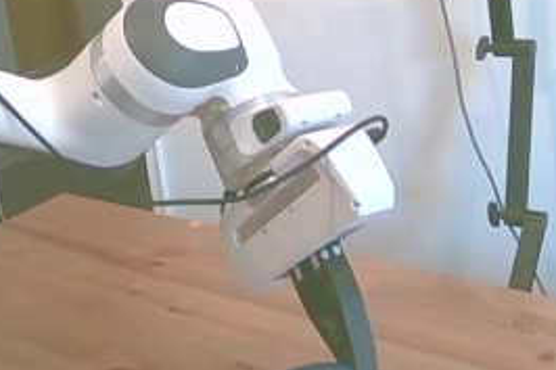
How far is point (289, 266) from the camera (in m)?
0.65
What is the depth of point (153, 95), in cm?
60.3
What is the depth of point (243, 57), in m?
0.64
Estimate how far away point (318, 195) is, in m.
0.59
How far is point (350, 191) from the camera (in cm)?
56.2
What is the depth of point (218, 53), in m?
0.61
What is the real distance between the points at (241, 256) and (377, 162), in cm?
17.3
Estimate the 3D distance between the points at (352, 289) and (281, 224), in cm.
7.2
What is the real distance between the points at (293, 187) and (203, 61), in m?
0.12
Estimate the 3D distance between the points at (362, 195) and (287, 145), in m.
0.07
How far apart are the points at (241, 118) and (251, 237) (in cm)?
10.7
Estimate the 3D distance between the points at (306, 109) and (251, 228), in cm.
13.6
